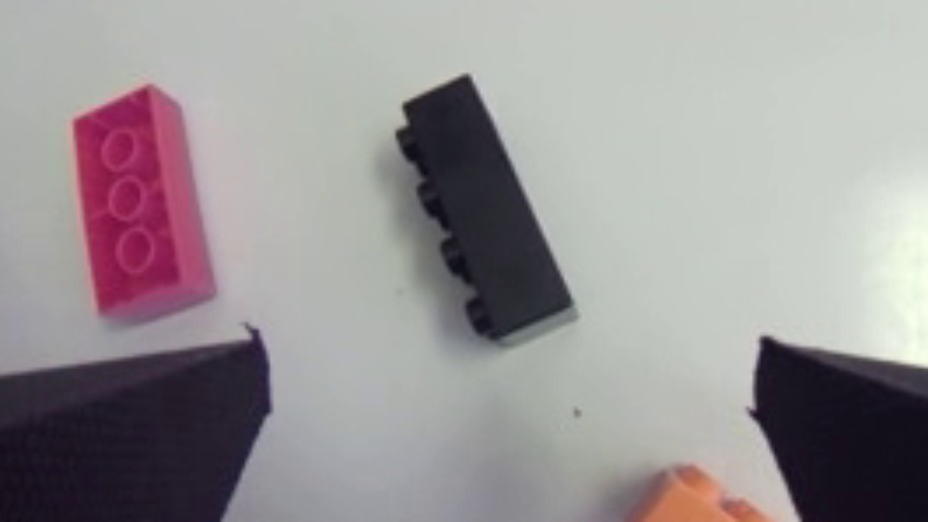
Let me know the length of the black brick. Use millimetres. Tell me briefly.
Roughly 64 mm.
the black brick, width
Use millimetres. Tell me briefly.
Best guess: 21 mm.
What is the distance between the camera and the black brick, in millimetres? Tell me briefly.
The black brick sits about 187 mm away.
